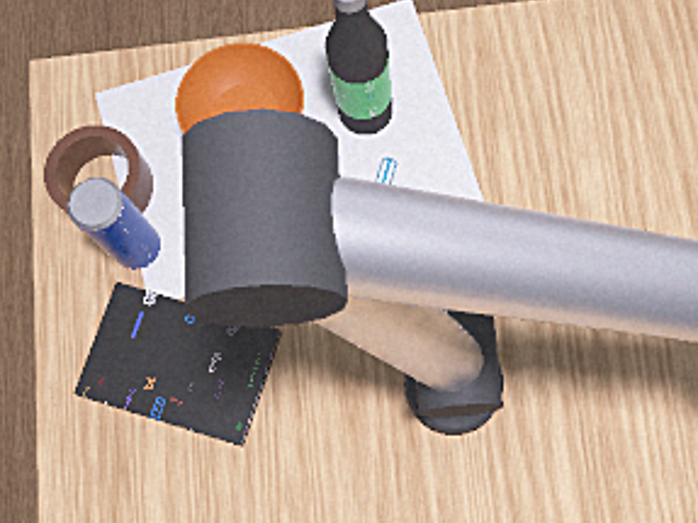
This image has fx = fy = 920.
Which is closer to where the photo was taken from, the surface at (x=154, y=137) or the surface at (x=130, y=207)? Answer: the surface at (x=130, y=207)
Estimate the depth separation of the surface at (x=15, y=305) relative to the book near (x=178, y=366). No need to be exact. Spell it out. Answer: eighty-seven centimetres
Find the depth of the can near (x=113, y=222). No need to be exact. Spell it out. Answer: eighty-seven centimetres
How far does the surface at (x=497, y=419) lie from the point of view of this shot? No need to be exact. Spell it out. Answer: ninety-one centimetres
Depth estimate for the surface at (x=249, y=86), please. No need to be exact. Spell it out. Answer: one hundred four centimetres
